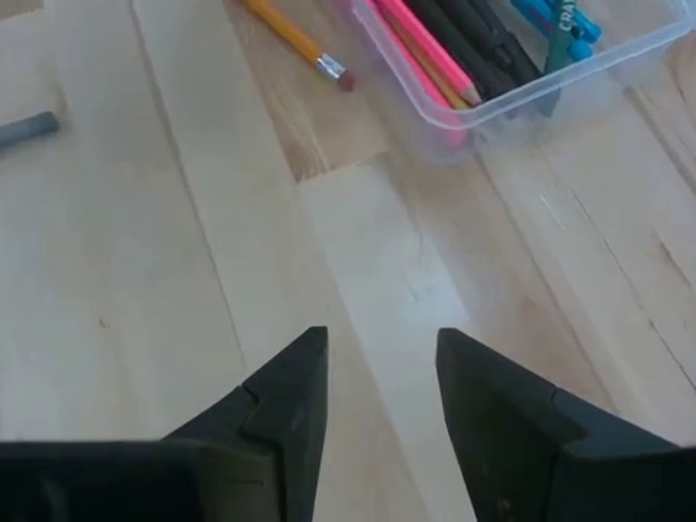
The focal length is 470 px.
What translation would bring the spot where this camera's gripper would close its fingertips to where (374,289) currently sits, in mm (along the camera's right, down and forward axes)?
(2, -8, 81)

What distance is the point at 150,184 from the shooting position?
0.679ft

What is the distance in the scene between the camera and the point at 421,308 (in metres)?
0.188

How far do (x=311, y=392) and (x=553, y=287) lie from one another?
0.473 ft

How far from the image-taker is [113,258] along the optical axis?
19.6cm

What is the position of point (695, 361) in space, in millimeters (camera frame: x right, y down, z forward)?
(132, 38, 180)

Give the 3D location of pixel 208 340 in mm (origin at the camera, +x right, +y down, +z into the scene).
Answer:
(-55, 31, 184)

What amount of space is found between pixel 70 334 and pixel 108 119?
0.330 ft

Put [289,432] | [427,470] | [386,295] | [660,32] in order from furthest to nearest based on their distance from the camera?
[660,32], [386,295], [427,470], [289,432]

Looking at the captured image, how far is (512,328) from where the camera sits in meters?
0.185

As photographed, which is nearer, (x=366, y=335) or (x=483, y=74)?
(x=366, y=335)

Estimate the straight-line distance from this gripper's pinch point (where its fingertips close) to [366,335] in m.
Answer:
0.076

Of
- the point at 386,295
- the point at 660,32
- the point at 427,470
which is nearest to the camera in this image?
the point at 427,470

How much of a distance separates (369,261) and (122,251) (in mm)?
104

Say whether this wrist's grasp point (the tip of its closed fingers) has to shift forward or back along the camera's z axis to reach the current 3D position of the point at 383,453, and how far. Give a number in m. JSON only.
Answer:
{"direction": "forward", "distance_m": 0.062}

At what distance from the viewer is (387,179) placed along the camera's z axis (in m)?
0.206

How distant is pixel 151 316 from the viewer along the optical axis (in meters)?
0.188

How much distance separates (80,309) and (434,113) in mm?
164

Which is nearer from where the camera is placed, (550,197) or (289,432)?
(289,432)

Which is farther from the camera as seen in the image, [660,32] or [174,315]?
[660,32]

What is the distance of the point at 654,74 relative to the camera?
0.729ft

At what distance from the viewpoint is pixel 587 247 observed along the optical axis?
195 millimetres

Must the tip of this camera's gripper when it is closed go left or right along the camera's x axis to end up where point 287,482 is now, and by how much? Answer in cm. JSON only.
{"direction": "left", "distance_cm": 1.7}

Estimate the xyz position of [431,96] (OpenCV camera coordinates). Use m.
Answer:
(0.036, -0.070, 0.203)

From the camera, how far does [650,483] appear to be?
1.73 inches

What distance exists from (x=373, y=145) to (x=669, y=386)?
0.151m

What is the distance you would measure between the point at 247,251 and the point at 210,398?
2.35 inches
